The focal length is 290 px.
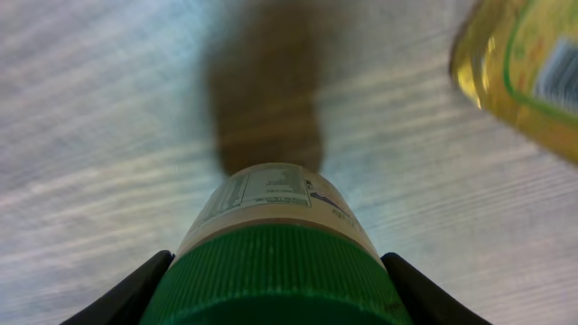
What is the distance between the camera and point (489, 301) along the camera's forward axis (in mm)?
223

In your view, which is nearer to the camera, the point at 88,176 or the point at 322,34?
the point at 322,34

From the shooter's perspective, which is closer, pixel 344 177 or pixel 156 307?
pixel 156 307

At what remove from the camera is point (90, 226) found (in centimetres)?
16.1

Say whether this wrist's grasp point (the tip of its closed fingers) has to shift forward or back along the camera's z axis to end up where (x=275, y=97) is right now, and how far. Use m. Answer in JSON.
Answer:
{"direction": "forward", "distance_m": 0.036}

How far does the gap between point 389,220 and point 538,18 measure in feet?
0.379

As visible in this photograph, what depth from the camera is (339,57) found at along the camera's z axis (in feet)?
0.405

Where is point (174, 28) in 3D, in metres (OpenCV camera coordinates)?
(-0.044, -0.052, 0.114)

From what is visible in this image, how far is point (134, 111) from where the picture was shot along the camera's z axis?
129 mm

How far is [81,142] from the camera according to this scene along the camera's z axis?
5.32 inches

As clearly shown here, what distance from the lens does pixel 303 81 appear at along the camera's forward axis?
0.419 ft

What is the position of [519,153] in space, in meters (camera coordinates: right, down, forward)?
(0.126, -0.004, 0.156)

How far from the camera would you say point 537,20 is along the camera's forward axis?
94 millimetres

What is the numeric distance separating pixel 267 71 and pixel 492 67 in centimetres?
8.7

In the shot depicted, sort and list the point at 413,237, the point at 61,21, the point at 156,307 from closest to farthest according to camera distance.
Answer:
the point at 156,307 → the point at 61,21 → the point at 413,237

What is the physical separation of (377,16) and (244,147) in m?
0.081

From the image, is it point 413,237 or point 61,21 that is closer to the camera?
point 61,21

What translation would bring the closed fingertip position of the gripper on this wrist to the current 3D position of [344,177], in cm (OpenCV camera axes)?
(3.1, -2.6, 6.0)

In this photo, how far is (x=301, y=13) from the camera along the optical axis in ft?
0.373

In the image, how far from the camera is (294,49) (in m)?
0.121

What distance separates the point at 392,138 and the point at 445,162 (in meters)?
0.035

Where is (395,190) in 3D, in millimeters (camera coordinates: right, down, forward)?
(60, 16, 162)

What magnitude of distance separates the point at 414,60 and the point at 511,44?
0.112 ft

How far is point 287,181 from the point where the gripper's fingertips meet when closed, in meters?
0.028

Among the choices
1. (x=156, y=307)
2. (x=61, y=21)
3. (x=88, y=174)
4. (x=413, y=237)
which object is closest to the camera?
(x=156, y=307)

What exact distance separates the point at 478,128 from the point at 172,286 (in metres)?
0.153

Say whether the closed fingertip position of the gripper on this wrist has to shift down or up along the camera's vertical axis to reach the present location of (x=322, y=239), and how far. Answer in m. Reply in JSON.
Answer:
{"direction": "up", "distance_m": 0.017}
